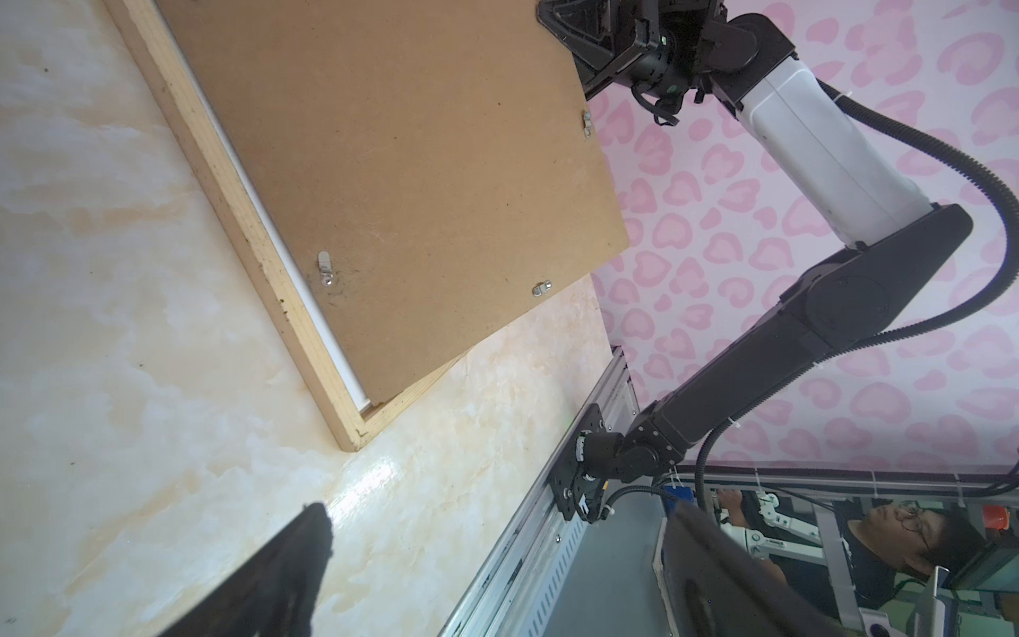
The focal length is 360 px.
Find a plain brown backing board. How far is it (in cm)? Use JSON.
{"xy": [401, 113], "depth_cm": 26.4}
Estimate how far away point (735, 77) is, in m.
0.34
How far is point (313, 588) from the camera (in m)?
0.09
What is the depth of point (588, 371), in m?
0.65
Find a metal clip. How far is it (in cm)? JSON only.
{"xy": [324, 255], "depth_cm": 25.6}
